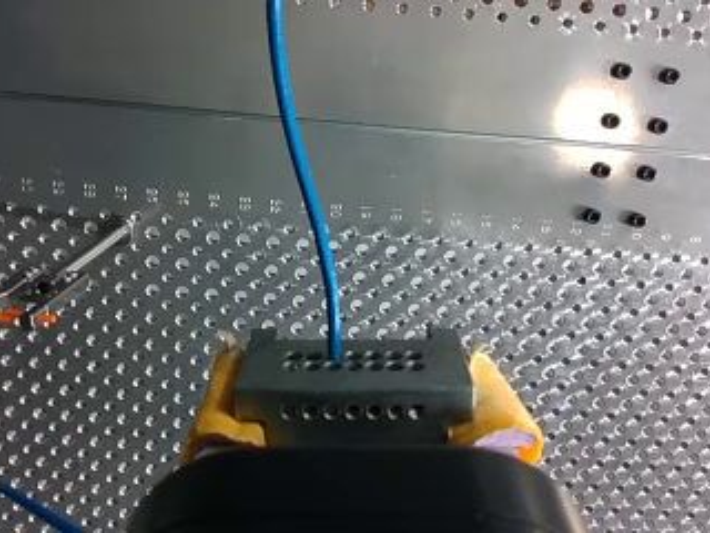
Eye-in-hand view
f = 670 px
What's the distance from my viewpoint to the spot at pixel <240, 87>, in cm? approx. 41.6cm
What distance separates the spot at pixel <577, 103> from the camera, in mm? approx. 424mm
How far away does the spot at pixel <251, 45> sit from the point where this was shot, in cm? approx. 40.9cm
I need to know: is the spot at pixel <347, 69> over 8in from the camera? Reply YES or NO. YES
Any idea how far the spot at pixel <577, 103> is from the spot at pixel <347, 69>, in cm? approx. 14.5cm
